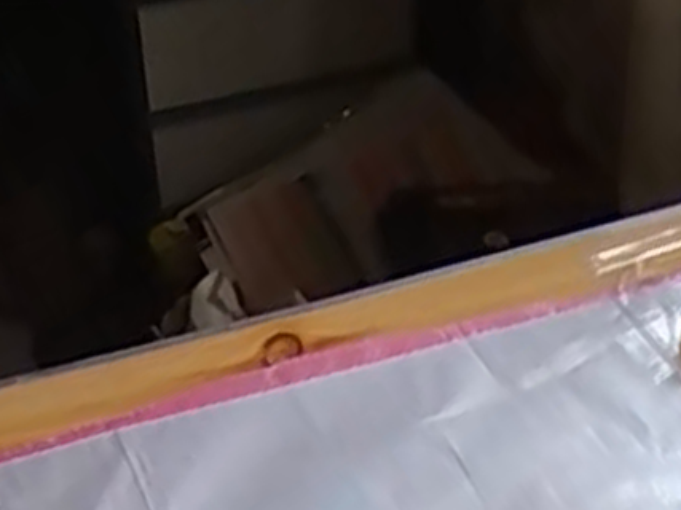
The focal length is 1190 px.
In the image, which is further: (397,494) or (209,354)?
(209,354)

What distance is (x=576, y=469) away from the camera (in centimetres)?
45.5

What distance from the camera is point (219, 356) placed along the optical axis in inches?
19.56

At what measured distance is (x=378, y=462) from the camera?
45.5cm

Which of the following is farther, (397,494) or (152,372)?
(152,372)

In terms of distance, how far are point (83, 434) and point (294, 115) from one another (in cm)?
89.6

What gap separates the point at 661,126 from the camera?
3.085ft

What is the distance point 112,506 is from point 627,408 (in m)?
0.21

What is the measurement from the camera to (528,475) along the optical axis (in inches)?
17.77

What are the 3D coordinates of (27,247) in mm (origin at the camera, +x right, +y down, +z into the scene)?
(-470, -11, 1750)

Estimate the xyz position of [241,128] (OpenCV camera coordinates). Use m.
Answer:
(-0.111, -0.140, 1.321)

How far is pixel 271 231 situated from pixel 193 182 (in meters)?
0.12

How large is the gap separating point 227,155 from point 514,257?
0.83 metres

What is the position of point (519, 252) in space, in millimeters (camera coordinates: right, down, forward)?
(80, -1, 552)

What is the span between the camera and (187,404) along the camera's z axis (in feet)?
1.56

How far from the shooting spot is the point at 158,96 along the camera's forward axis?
4.102ft

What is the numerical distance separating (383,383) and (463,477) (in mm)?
56

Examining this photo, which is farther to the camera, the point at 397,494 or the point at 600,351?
the point at 600,351

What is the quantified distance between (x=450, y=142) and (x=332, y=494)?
0.85 m

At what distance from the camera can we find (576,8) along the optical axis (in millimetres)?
1251

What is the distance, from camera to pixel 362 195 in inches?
50.51
